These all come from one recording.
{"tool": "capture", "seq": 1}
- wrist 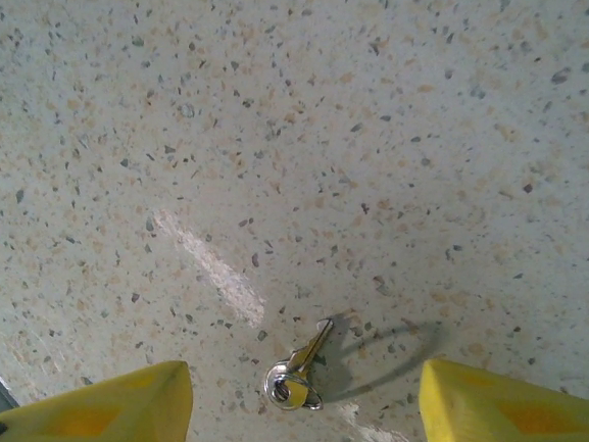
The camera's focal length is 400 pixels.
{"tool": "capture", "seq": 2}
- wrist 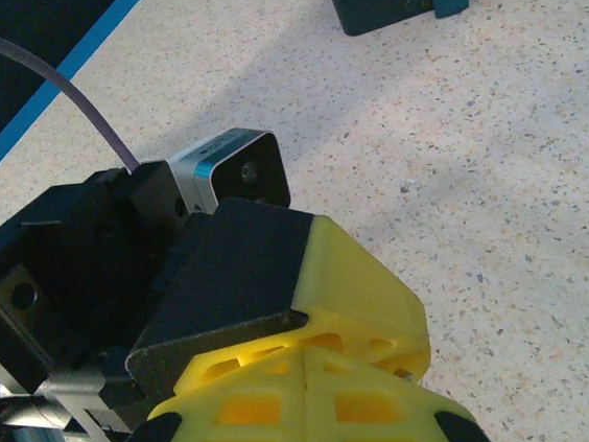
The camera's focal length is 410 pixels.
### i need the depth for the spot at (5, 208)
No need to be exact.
Approx. 453 mm

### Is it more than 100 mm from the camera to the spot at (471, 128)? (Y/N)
Y

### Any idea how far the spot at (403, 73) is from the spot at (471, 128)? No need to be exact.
Approx. 72 mm

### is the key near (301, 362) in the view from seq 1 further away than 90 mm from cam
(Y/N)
Y

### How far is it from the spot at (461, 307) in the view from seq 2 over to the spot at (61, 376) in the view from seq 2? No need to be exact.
Approx. 191 mm

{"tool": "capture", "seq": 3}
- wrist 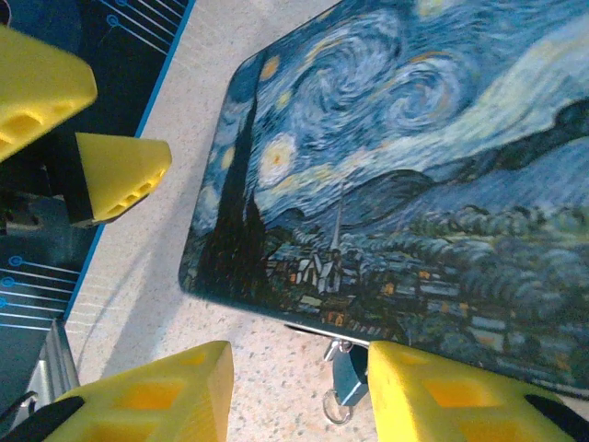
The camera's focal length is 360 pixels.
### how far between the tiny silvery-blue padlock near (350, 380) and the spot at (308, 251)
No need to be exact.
Approx. 74 mm

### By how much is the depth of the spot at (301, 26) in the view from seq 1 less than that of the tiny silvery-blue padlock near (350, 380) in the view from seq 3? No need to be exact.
42 mm

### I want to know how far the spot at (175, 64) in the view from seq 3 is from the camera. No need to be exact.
Approx. 567 mm

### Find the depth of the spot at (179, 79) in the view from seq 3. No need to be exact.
Approx. 527 mm

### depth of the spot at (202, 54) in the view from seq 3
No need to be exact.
Approx. 488 mm

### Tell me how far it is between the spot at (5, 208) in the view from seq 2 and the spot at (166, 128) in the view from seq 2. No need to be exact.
Approx. 221 mm

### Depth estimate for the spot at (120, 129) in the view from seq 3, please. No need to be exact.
Approx. 641 mm

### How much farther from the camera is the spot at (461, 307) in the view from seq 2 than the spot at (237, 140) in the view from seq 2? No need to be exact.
Approx. 43 mm

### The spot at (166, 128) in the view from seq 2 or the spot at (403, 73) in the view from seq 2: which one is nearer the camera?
The spot at (403, 73) in the view from seq 2

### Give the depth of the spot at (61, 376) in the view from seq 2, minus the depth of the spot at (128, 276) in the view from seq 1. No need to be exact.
-41 mm

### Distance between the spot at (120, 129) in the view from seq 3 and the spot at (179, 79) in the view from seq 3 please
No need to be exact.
Approx. 189 mm

